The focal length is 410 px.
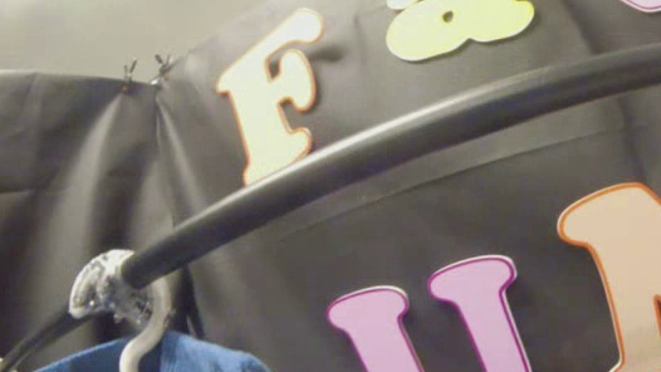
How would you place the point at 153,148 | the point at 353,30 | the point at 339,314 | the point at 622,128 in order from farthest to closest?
1. the point at 153,148
2. the point at 353,30
3. the point at 339,314
4. the point at 622,128

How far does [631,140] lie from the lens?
1.328ft

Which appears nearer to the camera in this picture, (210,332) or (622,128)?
(622,128)

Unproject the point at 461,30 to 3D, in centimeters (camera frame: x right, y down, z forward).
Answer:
(18.1, -29.1, 58.2)

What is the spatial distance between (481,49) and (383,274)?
16.16 inches

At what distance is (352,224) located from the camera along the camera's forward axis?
592 mm

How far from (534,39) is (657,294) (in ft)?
1.48

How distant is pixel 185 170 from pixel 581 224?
2.441 feet

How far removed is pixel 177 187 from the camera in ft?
2.72

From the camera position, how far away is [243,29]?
0.85 m

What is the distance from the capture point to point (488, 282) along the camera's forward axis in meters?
0.47

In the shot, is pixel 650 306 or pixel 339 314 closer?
pixel 650 306

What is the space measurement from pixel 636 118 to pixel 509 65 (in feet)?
0.66

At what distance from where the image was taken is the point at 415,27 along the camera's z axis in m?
0.63

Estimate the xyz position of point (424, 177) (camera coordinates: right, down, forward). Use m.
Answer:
(0.127, -0.014, 0.542)

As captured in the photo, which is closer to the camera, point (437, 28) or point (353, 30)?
point (437, 28)

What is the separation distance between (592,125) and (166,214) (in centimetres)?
77.3

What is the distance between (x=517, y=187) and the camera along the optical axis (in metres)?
0.47

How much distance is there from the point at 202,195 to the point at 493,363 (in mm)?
625

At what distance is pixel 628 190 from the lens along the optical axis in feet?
1.28

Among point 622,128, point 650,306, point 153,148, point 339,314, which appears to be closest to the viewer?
point 650,306

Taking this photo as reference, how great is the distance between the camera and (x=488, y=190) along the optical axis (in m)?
0.49

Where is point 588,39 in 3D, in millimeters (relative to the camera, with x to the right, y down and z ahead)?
(345, -275, 477)
